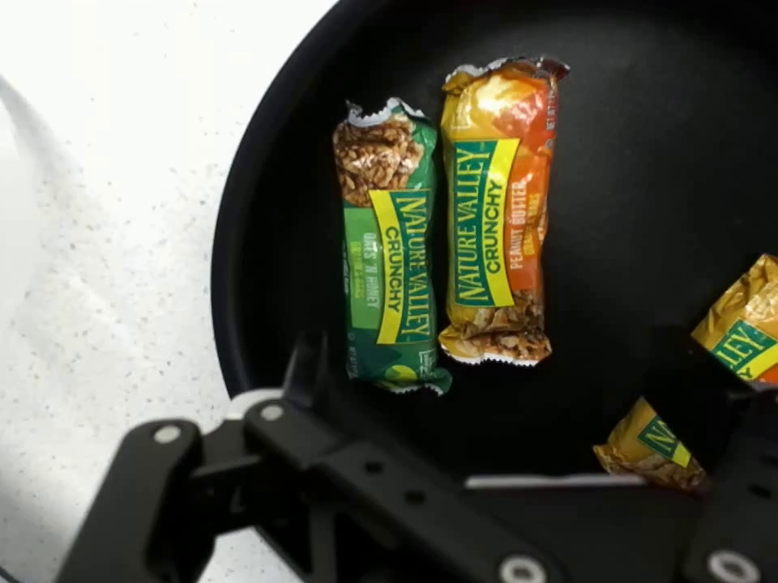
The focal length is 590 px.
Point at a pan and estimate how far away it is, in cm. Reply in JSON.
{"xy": [720, 155], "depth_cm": 23.8}
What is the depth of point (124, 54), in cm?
25.5
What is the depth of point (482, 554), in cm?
7.2
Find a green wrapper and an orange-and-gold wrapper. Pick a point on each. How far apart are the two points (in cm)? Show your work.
Green wrapper: pixel (386, 140), depth ~ 23.1 cm
Orange-and-gold wrapper: pixel (501, 95), depth ~ 21.8 cm
Gap in the image plane ~ 4.4 cm
Depth gap = 23.1 - 21.8 = 1.3 cm
Distance = sqrt(gap in the image plane**2 + depth gap**2) = sqrt(4.4**2 + 1.3**2) = 4.6 cm
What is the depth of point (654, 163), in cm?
24.2
